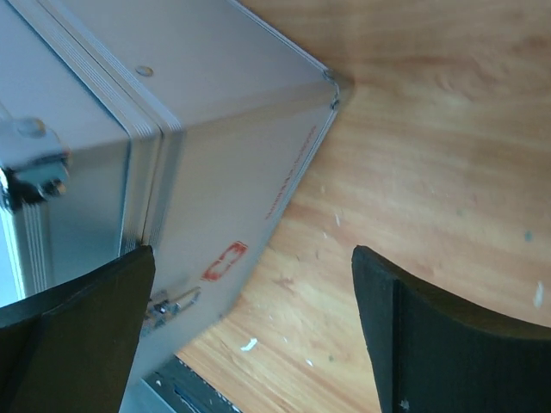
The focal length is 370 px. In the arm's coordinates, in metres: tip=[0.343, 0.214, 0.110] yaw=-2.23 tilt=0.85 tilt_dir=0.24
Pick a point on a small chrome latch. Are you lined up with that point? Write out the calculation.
Small chrome latch: at (22, 163)
Where the gripper would land if lowered straight down: (360, 195)
Gap right in the image ≈ -0.015 m
Gap up in the image ≈ 0.048 m
Image right, in the arm's axes = (cos(yaw), sin(yaw)) = (cos(-2.23), sin(-2.23)) = (-0.612, -0.790)
Image up, in the arm's axes = (-sin(yaw), cos(yaw)) = (0.790, -0.612)
Move = gap right × image right + gap up × image up = -0.015 × (-0.612, -0.790) + 0.048 × (0.790, -0.612) = (0.047, -0.018) m
New position = tip + move = (0.343, 0.214) + (0.047, -0.018) = (0.390, 0.196) m
Length of the move = √(0.047² + (-0.018)²) = 0.050 m
Lined up (within 0.02 m)? 0.050 ≥ 0.02, so no
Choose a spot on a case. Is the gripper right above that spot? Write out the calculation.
Case: at (119, 120)
Where the gripper would land if lowered straight down: (360, 195)
Gap right in the image ≈ -0.019 m
Gap up in the image ≈ 0.055 m
Image right, in the arm's axes = (cos(yaw), sin(yaw)) = (cos(-2.23), sin(-2.23)) = (-0.612, -0.790)
Image up, in the arm's axes = (-sin(yaw), cos(yaw)) = (0.790, -0.612)
Move = gap right × image right + gap up × image up = -0.019 × (-0.612, -0.790) + 0.055 × (0.790, -0.612) = (0.055, -0.019) m
New position = tip + move = (0.343, 0.214) + (0.055, -0.019) = (0.398, 0.195) m
Length of the move = √(0.055² + (-0.019)²) = 0.058 m
Lined up (within 0.02 m)? 0.058 ≥ 0.02, so no
